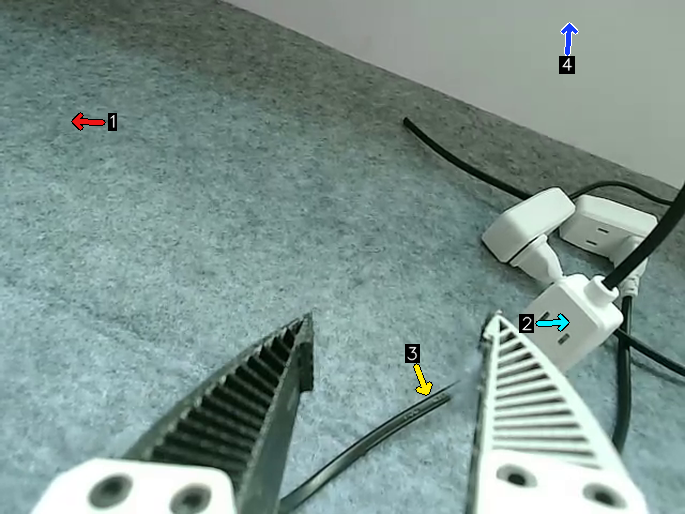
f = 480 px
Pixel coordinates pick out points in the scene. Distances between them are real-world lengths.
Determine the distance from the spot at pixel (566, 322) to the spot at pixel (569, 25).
approximately 23.9 centimeters

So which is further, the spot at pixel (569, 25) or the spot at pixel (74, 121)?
the spot at pixel (569, 25)

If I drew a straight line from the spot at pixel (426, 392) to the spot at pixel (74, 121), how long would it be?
approximately 24.1 centimeters

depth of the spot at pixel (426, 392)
approximately 21.7 centimeters

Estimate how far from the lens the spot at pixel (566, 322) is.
approximately 21.0 centimeters

